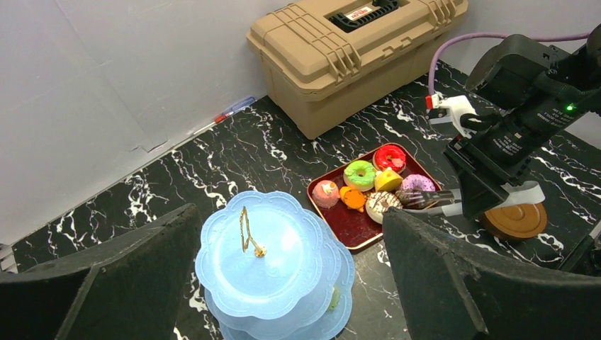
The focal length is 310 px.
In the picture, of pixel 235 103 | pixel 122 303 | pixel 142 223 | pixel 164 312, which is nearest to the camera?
pixel 122 303

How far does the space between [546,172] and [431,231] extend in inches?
28.19

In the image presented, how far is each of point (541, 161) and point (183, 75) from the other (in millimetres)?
798

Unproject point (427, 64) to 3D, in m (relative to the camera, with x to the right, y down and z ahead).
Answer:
(0.335, -0.275, 0.772)

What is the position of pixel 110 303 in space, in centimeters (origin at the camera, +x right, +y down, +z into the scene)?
(-4.8, 3.4, 7.8)

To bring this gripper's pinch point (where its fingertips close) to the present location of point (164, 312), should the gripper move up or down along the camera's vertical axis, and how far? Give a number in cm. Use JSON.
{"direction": "down", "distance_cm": 3.4}

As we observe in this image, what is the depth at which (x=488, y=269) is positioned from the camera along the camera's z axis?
0.236ft

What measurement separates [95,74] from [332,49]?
1.446 feet

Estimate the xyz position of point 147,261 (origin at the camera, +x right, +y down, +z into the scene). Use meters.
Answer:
(-0.047, 0.028, 0.098)

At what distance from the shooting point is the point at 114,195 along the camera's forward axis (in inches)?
26.85

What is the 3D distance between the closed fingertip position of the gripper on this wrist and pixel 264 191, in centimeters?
51.5

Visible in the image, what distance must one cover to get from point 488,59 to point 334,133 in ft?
1.342

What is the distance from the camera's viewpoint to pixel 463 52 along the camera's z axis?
81.7cm

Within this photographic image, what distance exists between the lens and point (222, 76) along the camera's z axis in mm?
728

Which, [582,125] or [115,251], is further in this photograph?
[582,125]

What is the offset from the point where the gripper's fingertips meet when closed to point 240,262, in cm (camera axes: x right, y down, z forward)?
(-6.3, 9.0, 21.8)

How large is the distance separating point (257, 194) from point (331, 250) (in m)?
0.119

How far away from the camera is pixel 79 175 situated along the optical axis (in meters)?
0.658

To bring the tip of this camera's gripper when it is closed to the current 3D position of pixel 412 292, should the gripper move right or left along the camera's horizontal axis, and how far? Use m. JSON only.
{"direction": "right", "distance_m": 0.046}

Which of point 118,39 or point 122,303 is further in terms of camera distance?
point 118,39

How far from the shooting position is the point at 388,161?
0.639 m

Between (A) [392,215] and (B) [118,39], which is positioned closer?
(A) [392,215]

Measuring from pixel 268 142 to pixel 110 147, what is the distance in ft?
1.138

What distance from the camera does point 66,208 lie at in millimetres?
670

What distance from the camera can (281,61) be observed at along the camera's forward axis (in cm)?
59.0

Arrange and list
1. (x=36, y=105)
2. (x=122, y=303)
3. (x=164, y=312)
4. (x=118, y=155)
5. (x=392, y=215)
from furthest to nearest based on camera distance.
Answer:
(x=118, y=155)
(x=36, y=105)
(x=392, y=215)
(x=164, y=312)
(x=122, y=303)

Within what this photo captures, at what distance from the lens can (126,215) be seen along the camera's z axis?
2.142ft
